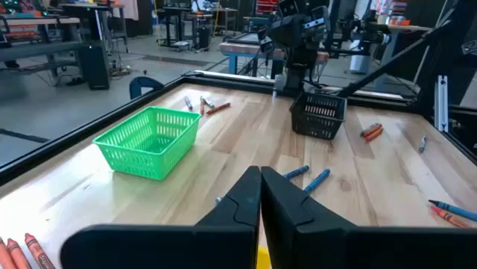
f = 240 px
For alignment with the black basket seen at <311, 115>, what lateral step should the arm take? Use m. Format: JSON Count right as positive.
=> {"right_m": 0.134}
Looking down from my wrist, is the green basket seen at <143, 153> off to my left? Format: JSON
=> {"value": true}
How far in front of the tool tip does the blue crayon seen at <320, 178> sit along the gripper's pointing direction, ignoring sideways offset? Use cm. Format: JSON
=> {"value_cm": 24.1}
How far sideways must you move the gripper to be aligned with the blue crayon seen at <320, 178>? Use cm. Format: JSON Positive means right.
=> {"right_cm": 11.7}
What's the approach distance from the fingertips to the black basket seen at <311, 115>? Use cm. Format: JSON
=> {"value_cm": 37.8}
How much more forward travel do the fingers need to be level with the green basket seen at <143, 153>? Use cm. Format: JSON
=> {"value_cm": 20.2}
